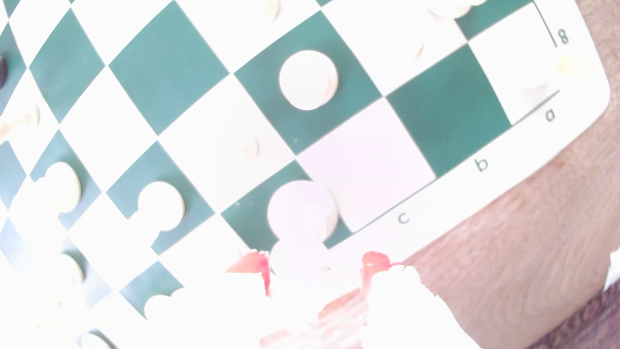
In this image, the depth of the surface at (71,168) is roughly 136 millimetres.
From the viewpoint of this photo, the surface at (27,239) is 150 millimetres away.
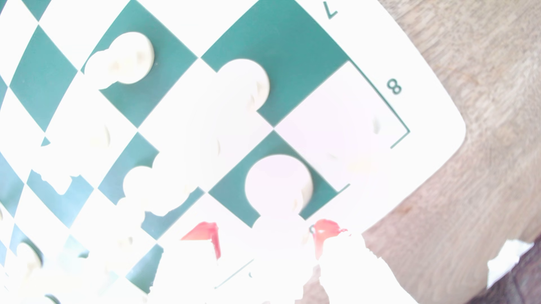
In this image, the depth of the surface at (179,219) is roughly 139 millimetres.
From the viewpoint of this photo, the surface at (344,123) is 125 millimetres away.
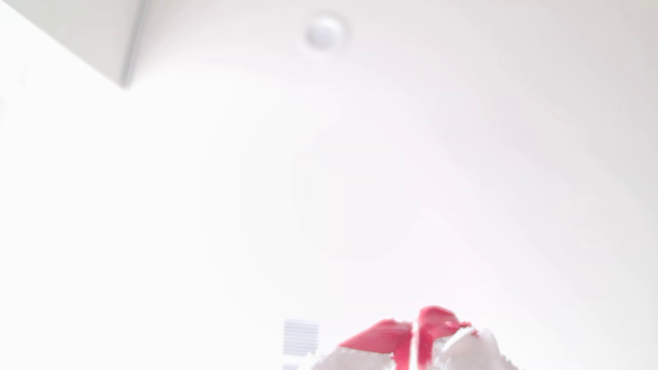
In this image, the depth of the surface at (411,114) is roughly 585 millimetres.
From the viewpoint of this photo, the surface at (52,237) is 595 millimetres away.
